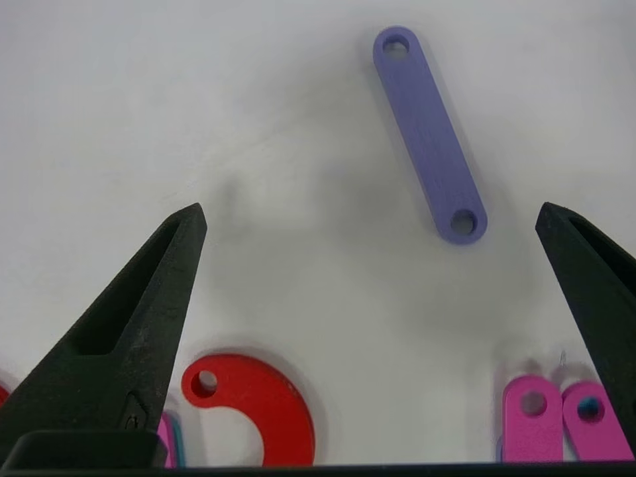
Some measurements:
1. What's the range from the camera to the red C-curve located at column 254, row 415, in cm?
I'd estimate 15.8 cm.
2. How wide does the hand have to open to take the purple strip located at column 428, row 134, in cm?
Roughly 1.9 cm.
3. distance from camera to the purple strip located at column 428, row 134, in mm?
161 mm.
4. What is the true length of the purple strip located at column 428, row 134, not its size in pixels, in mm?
Roughly 88 mm.
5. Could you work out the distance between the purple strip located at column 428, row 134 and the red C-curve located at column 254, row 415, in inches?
Best guess: 4.9 in.
